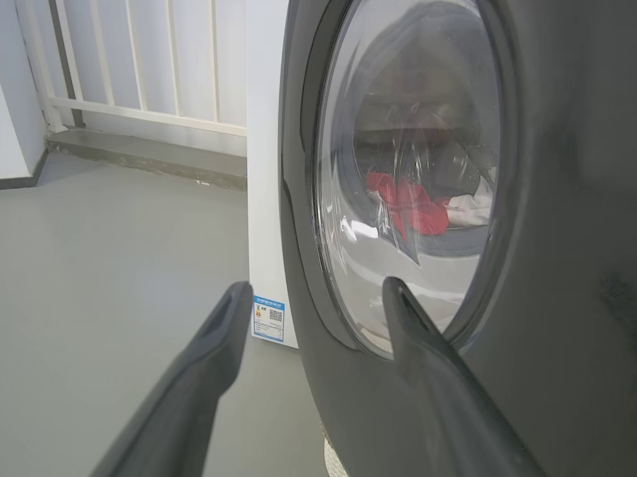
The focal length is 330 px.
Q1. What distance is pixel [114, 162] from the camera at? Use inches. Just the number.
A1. 51.4

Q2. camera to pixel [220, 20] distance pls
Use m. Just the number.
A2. 0.971

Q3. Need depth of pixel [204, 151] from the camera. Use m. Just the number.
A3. 1.283

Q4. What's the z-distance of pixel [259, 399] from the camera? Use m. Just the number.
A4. 0.556

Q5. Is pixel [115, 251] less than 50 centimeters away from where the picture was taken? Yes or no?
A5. no

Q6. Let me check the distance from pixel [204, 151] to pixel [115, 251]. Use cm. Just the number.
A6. 56.9

